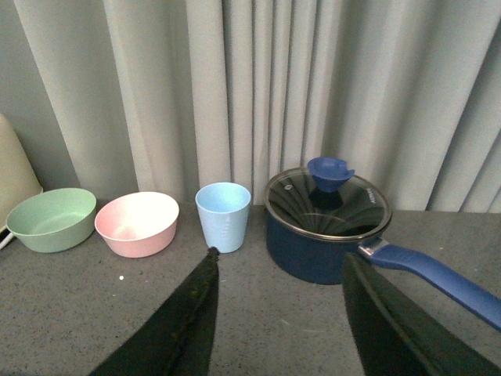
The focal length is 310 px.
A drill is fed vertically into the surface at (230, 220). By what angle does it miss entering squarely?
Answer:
Roughly 78 deg.
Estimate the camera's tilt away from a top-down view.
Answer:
Roughly 60 deg.
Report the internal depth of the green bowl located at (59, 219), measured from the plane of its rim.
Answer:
Roughly 44mm.
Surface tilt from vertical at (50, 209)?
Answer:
Roughly 24 deg.
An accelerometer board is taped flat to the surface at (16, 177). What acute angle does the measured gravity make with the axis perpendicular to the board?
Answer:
Roughly 86 deg.
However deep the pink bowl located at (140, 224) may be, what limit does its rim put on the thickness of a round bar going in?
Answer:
Roughly 127mm.
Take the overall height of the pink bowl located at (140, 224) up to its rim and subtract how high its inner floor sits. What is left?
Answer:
Roughly 43mm.
